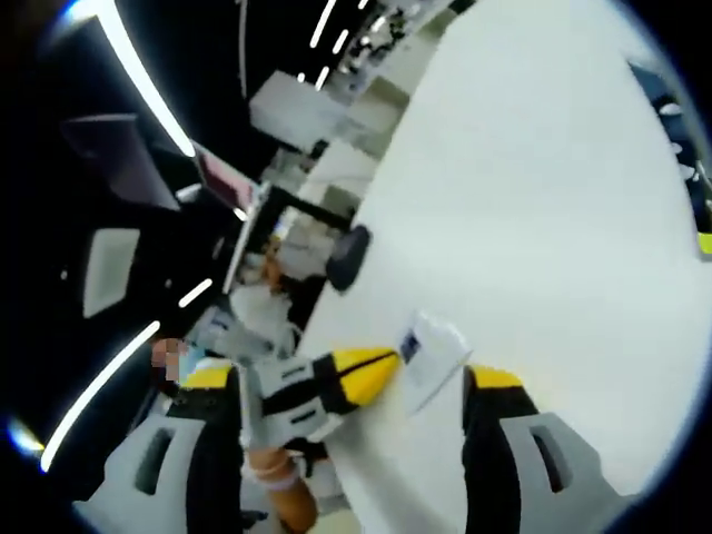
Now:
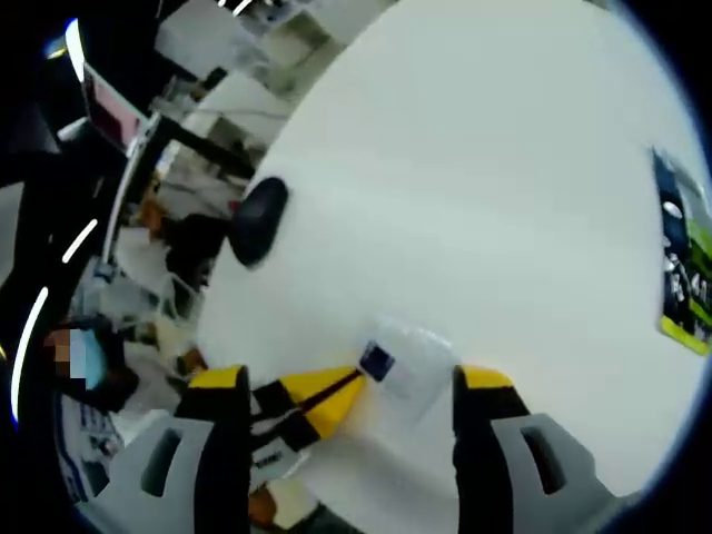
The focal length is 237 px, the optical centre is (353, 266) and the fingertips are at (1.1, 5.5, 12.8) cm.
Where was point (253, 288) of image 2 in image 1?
[342, 309]
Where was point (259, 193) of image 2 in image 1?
[347, 236]
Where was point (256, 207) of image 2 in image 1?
[344, 247]
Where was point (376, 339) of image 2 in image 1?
[413, 329]
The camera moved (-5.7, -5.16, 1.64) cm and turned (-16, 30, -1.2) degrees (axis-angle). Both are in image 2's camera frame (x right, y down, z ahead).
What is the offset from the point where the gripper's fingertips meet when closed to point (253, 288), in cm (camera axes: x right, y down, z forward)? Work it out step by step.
In image 1: (342, 309)
Lens distortion: too large to triangulate
Depth ≈ 25.2 cm
Right of the camera ≈ -11.4 cm
Down from the camera ≈ 2.5 cm
Offset = (right, down, depth) - fingertips = (-11.4, 2.5, 25.2) - (1.1, 5.5, 12.8) = (-12.5, -3.0, 12.4) cm
Between the fingers? no
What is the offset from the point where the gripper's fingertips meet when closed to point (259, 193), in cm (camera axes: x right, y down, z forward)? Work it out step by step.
In image 1: (347, 236)
Lens distortion: too large to triangulate
Depth ≈ 26.4 cm
Right of the camera ≈ -11.4 cm
Down from the camera ≈ -9.0 cm
Offset = (right, down, depth) - fingertips = (-11.4, -9.0, 26.4) - (1.1, 5.5, 12.8) = (-12.5, -14.5, 13.6) cm
Between the fingers? no
